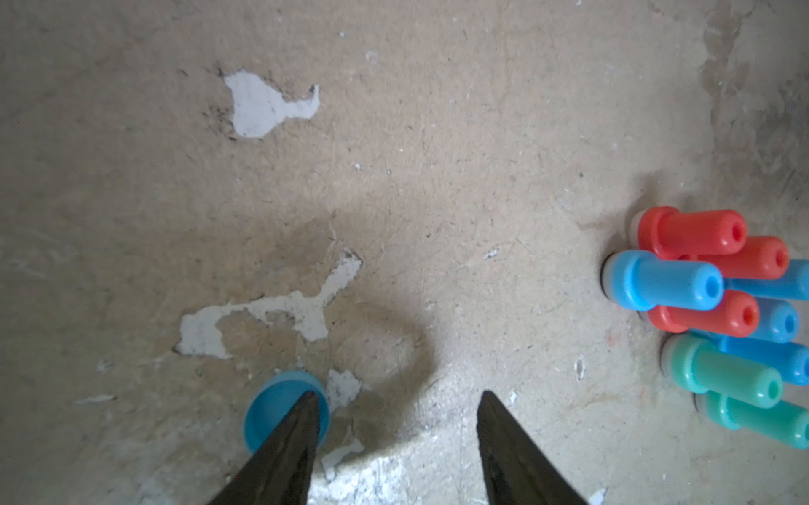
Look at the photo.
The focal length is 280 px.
Q: Move the jaws to point at the small round blue plastic cap @ <279, 393>: how far each way? Roughly is fine. Don't use digits.
A: left by forty millimetres, up by seven millimetres
